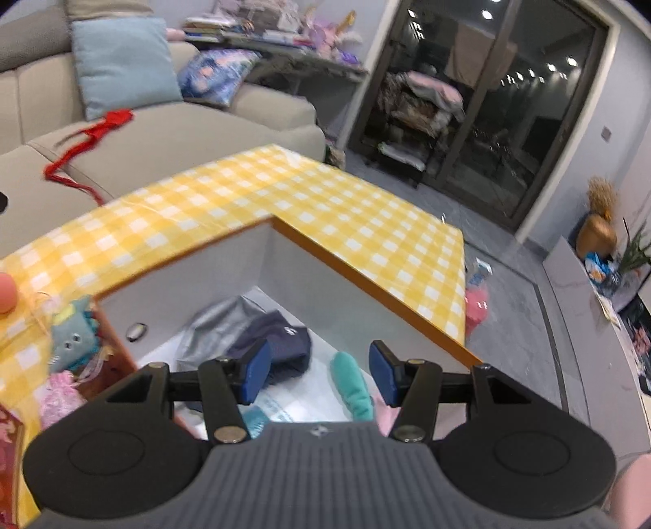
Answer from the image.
Measure the straight-line distance from the teal plush at column 75, row 336 to the surface at column 507, row 148. Report lengths in cm. Return JSON.
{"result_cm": 263.6}
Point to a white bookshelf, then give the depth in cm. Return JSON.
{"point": null, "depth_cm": null}
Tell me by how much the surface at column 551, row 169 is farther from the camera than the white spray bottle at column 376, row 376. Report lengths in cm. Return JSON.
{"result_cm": null}
I want to know how far the surface at column 446, row 354 is from the camera. Report lengths in cm. Return JSON.
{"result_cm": 25.9}
The surface at column 324, row 198 vs the surface at column 523, row 344, which is nearer the lens? Return JSON.
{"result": "surface at column 324, row 198"}
